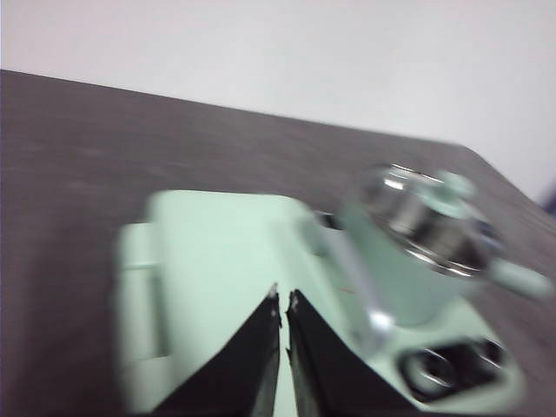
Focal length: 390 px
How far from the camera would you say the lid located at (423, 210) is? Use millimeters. About 379 mm from the camera.
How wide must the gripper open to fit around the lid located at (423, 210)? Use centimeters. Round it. Probably around 14 cm.
